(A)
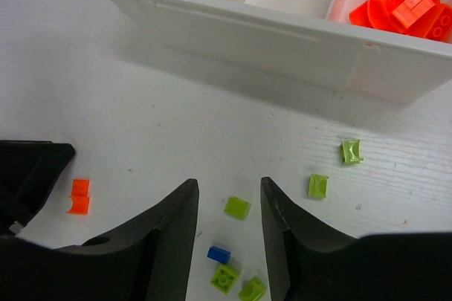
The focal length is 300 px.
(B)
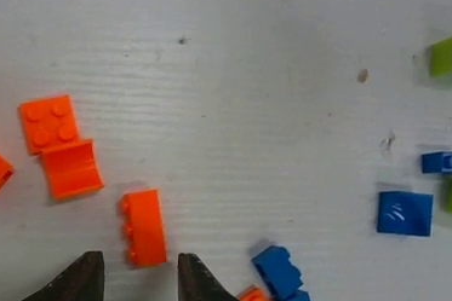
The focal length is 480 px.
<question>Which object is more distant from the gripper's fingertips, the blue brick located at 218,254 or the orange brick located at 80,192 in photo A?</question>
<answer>orange brick</answer>
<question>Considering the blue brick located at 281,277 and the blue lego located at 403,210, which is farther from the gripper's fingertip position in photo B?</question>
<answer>blue lego</answer>
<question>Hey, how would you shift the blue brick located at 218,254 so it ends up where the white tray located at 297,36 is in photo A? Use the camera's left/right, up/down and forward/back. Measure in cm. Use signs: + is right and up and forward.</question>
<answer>(+5.0, +14.7, -5.8)</answer>
